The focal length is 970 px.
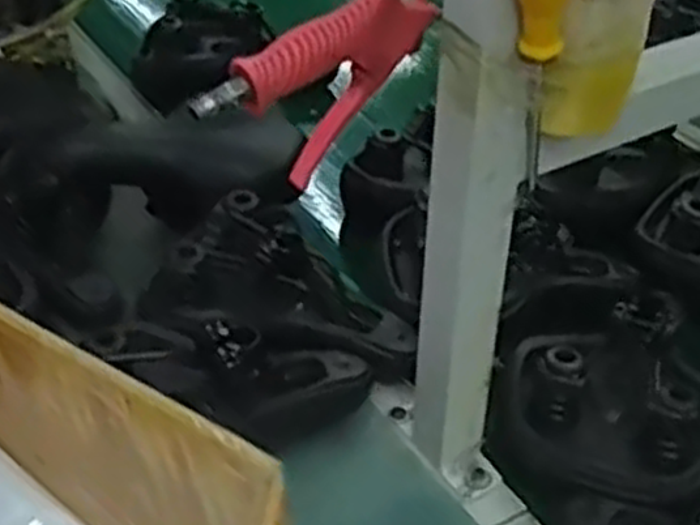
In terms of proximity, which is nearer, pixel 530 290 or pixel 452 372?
pixel 452 372

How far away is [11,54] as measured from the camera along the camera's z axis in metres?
1.15

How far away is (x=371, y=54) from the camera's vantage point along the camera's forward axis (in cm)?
53.7

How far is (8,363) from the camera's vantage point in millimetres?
608

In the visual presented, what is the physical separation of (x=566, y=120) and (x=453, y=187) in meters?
0.08

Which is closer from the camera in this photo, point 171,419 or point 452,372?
point 171,419

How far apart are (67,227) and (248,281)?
190 millimetres

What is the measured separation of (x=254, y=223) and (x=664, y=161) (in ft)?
1.36

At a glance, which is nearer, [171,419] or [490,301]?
[171,419]

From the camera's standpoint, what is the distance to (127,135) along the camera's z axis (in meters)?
0.94

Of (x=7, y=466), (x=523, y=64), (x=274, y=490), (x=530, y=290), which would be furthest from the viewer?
(x=530, y=290)

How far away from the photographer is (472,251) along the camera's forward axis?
0.64 m

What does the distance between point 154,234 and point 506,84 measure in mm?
564

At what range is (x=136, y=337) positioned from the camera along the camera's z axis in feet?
2.48

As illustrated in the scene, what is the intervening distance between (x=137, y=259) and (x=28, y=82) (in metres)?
0.31

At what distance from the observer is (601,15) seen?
1.784 ft

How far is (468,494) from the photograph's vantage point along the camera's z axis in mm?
746

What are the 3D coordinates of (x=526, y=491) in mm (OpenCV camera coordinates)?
(136, 176, 739)

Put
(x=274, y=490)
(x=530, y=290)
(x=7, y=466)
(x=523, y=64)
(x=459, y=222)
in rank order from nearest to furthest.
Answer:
1. (x=274, y=490)
2. (x=523, y=64)
3. (x=459, y=222)
4. (x=7, y=466)
5. (x=530, y=290)

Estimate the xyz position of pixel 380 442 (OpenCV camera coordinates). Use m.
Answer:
(0.025, 0.148, 0.794)

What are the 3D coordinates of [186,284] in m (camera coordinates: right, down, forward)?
(-0.142, 0.019, 0.841)

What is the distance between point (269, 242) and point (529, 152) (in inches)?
11.41

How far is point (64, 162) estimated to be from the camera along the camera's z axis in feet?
3.00
